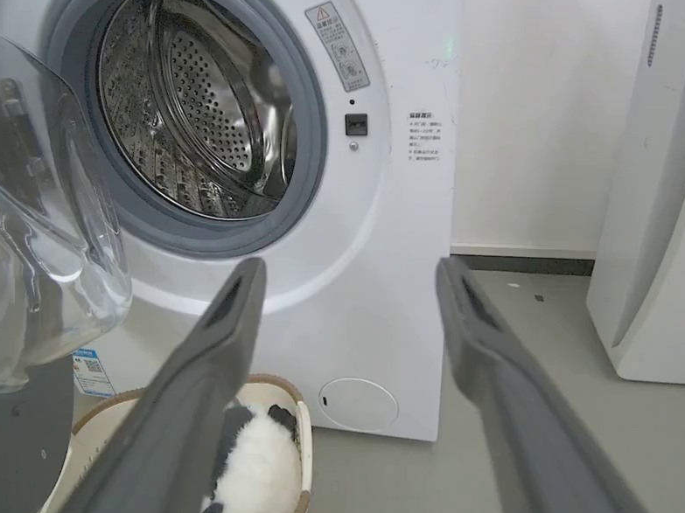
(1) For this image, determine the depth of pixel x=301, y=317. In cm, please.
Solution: 54.5 cm.
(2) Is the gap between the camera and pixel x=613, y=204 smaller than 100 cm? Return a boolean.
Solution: True
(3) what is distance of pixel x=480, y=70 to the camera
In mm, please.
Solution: 824 mm.
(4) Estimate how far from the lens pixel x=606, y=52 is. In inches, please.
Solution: 30.1 in.
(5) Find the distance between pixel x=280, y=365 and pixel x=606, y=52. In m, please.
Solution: 0.787 m.
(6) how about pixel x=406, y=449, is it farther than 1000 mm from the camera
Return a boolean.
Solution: False
